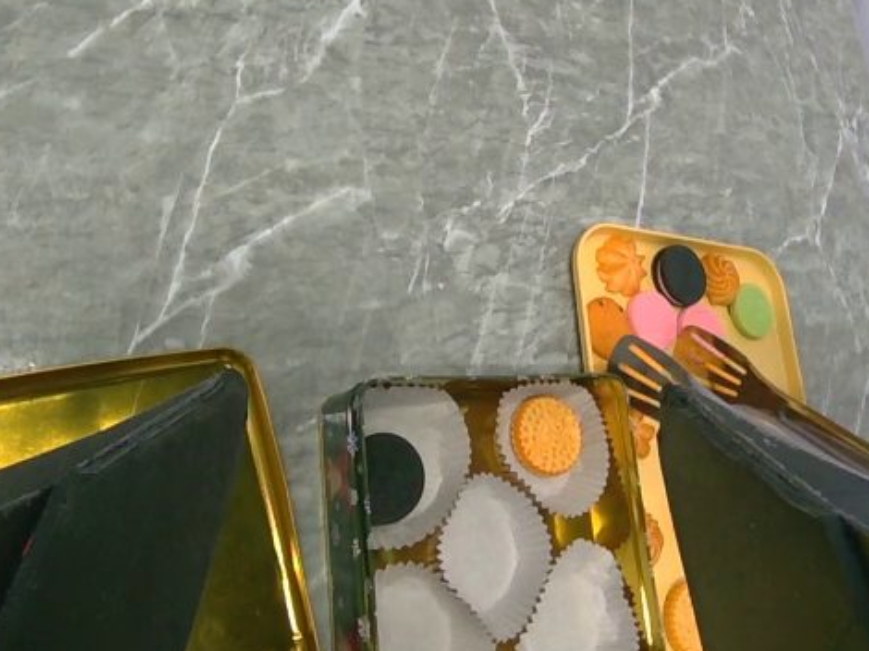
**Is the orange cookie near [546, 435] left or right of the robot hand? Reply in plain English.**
Going by the photo, right.

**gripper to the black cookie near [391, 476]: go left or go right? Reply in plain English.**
Should be left.

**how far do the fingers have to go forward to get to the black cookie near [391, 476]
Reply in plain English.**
9.0 cm more.

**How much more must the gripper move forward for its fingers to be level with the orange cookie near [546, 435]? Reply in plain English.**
Roughly 13.6 cm ahead of the tips.

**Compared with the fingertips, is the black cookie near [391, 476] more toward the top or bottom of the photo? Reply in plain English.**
The black cookie near [391, 476] is closer to the bottom edge than the fingertips.

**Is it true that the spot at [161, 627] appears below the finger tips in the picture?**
Yes.

